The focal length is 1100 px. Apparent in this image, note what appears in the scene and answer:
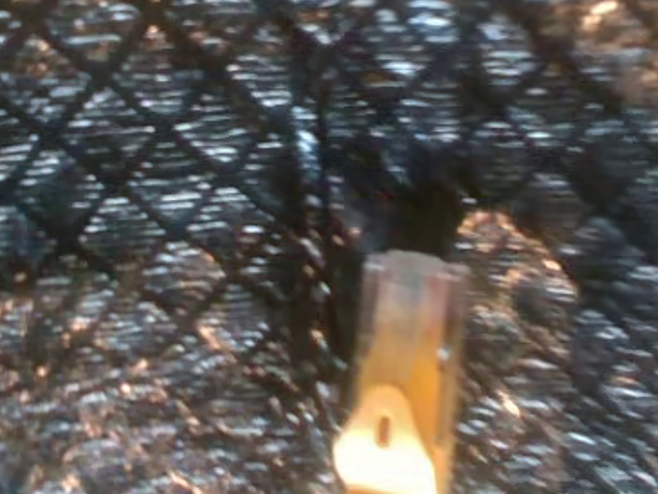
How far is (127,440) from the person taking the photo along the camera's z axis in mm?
135

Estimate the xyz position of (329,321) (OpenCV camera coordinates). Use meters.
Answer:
(0.000, 0.009, 0.130)

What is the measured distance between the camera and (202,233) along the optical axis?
124 millimetres

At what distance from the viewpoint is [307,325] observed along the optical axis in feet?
0.426

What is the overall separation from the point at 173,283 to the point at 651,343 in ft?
0.191

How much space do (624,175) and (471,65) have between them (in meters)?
0.022

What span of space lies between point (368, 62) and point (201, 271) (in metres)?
0.030

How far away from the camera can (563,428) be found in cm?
13.9

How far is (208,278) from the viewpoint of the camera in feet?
0.415

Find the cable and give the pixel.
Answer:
(393,458)

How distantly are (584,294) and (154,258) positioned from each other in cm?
5.1

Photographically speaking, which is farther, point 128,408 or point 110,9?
point 128,408

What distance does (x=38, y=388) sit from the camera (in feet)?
0.428

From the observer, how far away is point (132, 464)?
0.136m

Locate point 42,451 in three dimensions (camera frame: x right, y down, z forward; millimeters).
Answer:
(-35, 25, 134)

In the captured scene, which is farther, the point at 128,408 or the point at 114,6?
the point at 128,408

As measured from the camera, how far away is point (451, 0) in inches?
4.53
